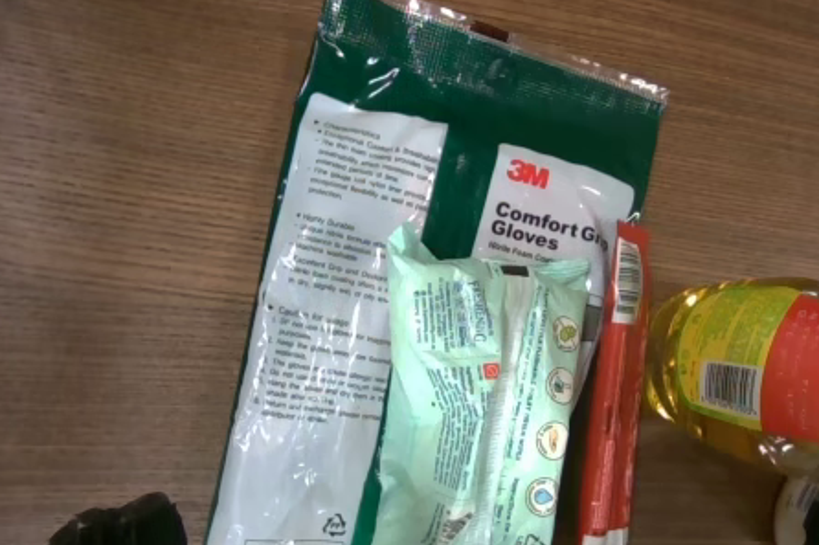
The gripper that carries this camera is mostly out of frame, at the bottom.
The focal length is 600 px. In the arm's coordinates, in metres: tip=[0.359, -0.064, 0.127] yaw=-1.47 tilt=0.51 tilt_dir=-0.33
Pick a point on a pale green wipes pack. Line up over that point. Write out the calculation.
Pale green wipes pack: at (465, 406)
Going straight down, the gripper lands at: (420, 420)
Offset right in the picture: about 0.013 m
Offset up in the picture: about 0.006 m
Picture right, in the arm's axes = (cos(yaw), sin(yaw)) = (cos(-1.47), sin(-1.47)) = (0.101, -0.995)
Picture up, in the arm's axes = (-sin(yaw), cos(yaw)) = (0.995, 0.101)
Move = offset right * picture right + offset up * picture up = 0.013 * (0.101, -0.995) + 0.006 * (0.995, 0.101) = (0.007, -0.012) m
New position = tip + move = (0.359, -0.064) + (0.007, -0.012) = (0.366, -0.076) m
Distance to move = sqrt(0.007^2 + (-0.012)^2) = 0.014 m
Lined up before moving (within 0.02 m)? 0.014 < 0.02, so yes
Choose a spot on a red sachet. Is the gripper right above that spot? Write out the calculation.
Red sachet: at (614, 406)
Going straight down, the gripper lands at: (420, 420)
Offset right in the picture: about 0.076 m
Offset up in the picture: about 0.000 m
Picture right, in the arm's axes = (cos(yaw), sin(yaw)) = (cos(-1.47), sin(-1.47)) = (0.101, -0.995)
Picture up, in the arm's axes = (-sin(yaw), cos(yaw)) = (0.995, 0.101)
Move = offset right * picture right + offset up * picture up = 0.076 * (0.101, -0.995) + 0.000 * (0.995, 0.101) = (0.008, -0.076) m
New position = tip + move = (0.359, -0.064) + (0.008, -0.076) = (0.367, -0.140) m
Distance to move = sqrt(0.008^2 + (-0.076)^2) = 0.076 m
Lined up (within 0.02 m)? 0.076 >= 0.02, so no
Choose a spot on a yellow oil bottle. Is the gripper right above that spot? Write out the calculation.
Yellow oil bottle: at (788, 358)
Going straight down, the gripper lands at: (420, 420)
Offset right in the picture: about 0.101 m
Offset up in the picture: about 0.022 m
Picture right, in the arm's axes = (cos(yaw), sin(yaw)) = (cos(-1.47), sin(-1.47)) = (0.101, -0.995)
Picture up, in the arm's axes = (-sin(yaw), cos(yaw)) = (0.995, 0.101)
Move = offset right * picture right + offset up * picture up = 0.101 * (0.101, -0.995) + 0.022 * (0.995, 0.101) = (0.032, -0.098) m
New position = tip + move = (0.359, -0.064) + (0.032, -0.098) = (0.391, -0.162) m
Distance to move = sqrt(0.032^2 + (-0.098)^2) = 0.103 m
Lined up (within 0.02 m)? 0.103 >= 0.02, so no
